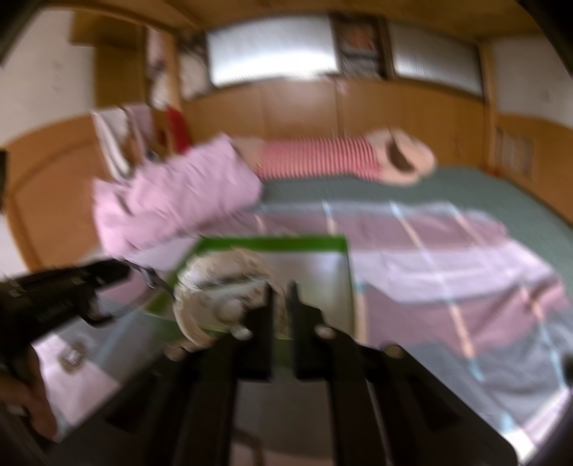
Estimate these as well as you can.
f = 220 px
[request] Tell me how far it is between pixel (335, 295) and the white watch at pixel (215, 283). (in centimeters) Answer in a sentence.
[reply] The white watch at pixel (215, 283) lies at a distance from pixel (335, 295) of about 26.8 centimeters.
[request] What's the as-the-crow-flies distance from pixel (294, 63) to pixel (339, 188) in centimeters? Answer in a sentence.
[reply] The distance separating pixel (294, 63) and pixel (339, 188) is roughly 78.8 centimeters.
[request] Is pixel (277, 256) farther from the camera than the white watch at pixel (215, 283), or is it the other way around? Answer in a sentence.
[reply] Measured from the camera, the farther of pixel (277, 256) and the white watch at pixel (215, 283) is pixel (277, 256).
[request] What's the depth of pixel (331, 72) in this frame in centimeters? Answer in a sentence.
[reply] The picture puts pixel (331, 72) at a depth of 94.3 centimeters.
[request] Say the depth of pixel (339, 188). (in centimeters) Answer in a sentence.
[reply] The scene depth at pixel (339, 188) is 77.0 centimeters.
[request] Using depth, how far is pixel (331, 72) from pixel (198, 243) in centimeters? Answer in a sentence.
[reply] The real-world distance between pixel (331, 72) and pixel (198, 243) is approximately 112.0 centimeters.
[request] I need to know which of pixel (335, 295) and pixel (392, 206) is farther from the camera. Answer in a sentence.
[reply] From the camera's viewpoint, the farther of pixel (335, 295) and pixel (392, 206) is pixel (392, 206).
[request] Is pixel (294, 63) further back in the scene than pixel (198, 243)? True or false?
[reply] true
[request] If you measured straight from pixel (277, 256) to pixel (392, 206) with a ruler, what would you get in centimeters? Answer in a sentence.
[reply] Taking depth into account, pixel (277, 256) and pixel (392, 206) are 38.9 centimeters apart.
